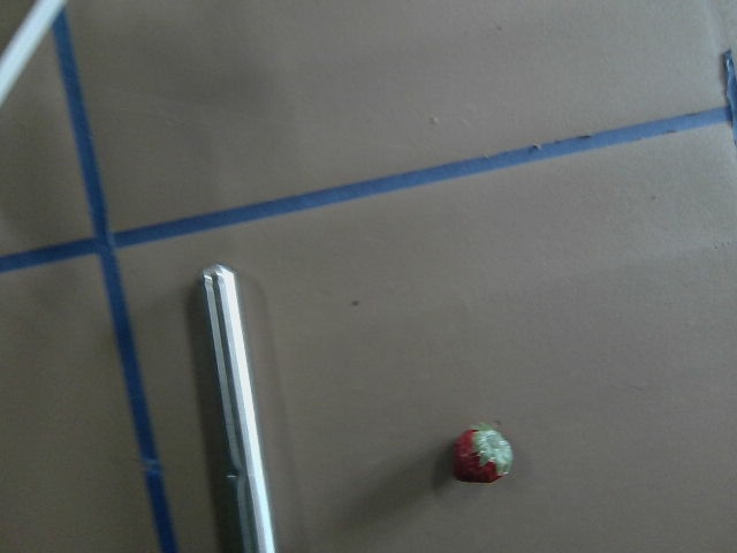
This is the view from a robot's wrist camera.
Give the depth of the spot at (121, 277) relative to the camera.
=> Around 0.316 m
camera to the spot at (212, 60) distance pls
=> Around 0.321 m
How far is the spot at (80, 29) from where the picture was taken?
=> Around 0.315 m
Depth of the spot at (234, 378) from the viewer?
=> Around 0.303 m
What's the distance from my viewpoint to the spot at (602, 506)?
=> Around 0.337 m
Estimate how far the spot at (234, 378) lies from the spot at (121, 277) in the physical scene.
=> Around 0.091 m
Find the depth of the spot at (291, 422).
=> Around 0.323 m
